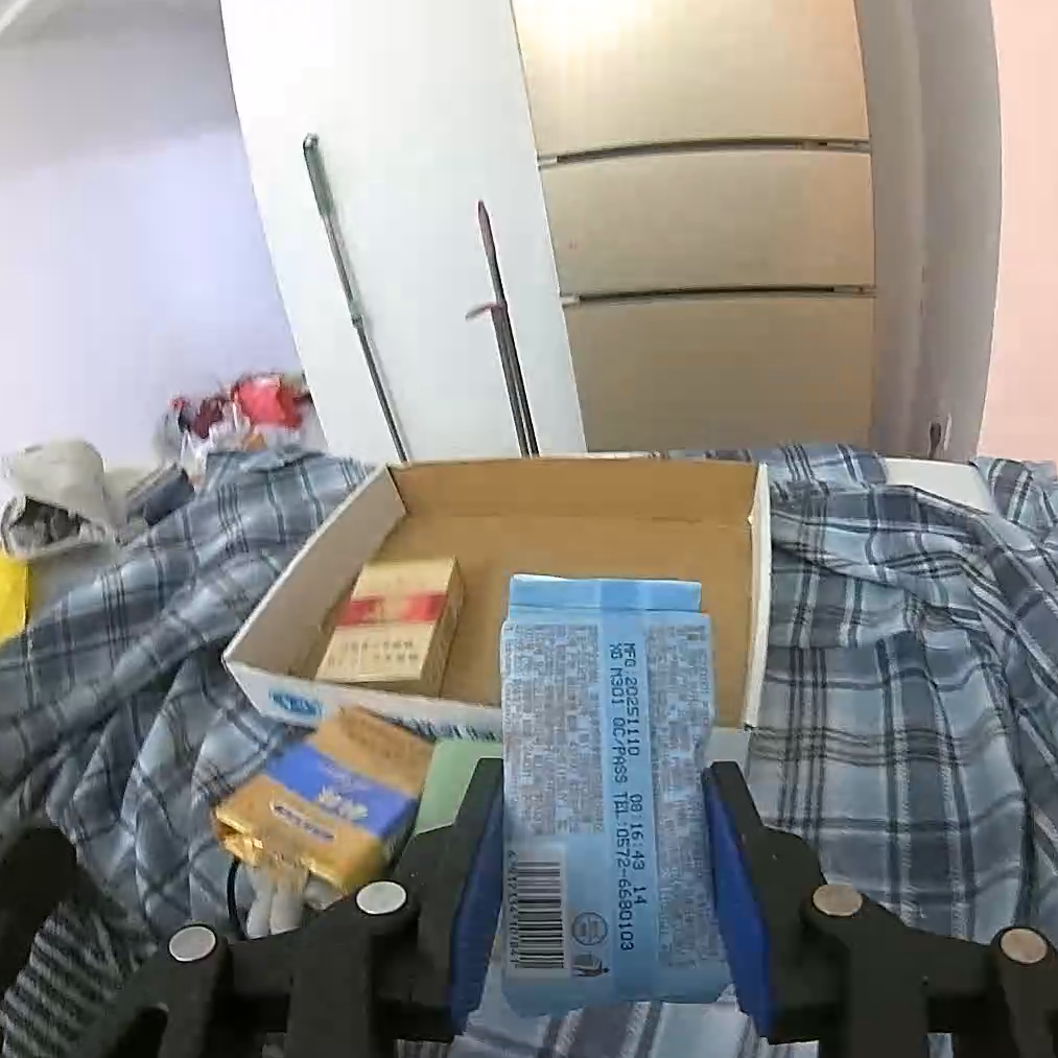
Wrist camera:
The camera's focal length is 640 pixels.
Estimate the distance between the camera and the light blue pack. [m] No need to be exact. 0.10
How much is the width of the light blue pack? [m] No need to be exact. 0.03
